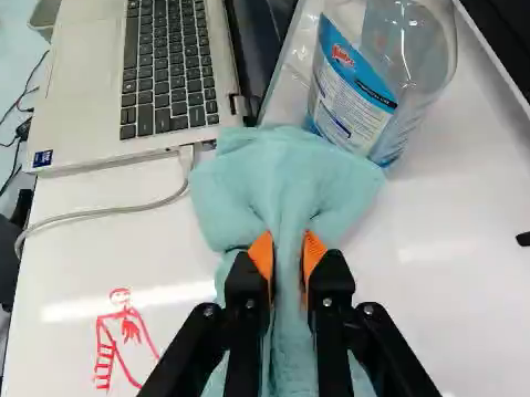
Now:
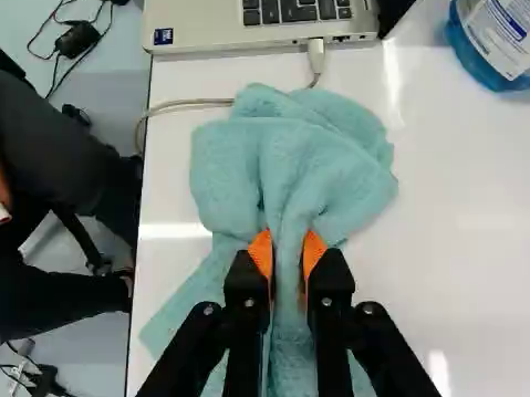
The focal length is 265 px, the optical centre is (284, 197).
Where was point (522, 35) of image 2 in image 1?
[349, 134]
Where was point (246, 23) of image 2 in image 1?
[122, 137]
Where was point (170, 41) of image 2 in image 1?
[49, 162]
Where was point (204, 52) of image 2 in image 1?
[84, 167]
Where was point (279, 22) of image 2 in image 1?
[153, 133]
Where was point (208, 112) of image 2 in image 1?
[84, 225]
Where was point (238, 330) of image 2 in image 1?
on the gripper
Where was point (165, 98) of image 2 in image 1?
[43, 217]
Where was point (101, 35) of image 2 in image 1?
hidden
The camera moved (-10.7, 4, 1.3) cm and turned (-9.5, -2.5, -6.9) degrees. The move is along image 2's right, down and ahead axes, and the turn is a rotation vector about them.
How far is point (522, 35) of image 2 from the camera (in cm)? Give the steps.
Match in image 1: (349, 134)
Lens distortion: too large to triangulate
Depth: about 19.2 cm
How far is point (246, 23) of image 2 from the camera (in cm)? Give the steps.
Match in image 1: (122, 137)
Lens distortion: small
Corrected for the turn = (122, 137) rotated by (9.5, 2.5, 6.9) degrees = (140, 71)
Shift in x = 140 - 246 = -106 px
Pixels from centre = 140 - 284 = -144 px
Depth = (focal length * move right - pixels from centre * move ahead) / shift = (265 * (-10.7) - (-144) * 1.3) / (-106) = (-2835.5 - (-187.2)) / (-106) = -2648.3 / (-106) = 25.0 cm
